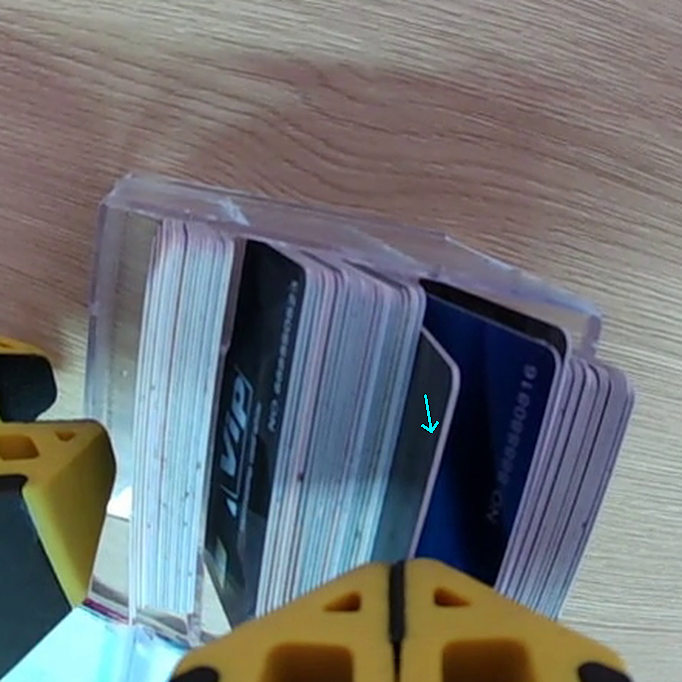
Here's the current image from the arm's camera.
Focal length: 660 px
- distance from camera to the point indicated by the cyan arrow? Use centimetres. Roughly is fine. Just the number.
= 10
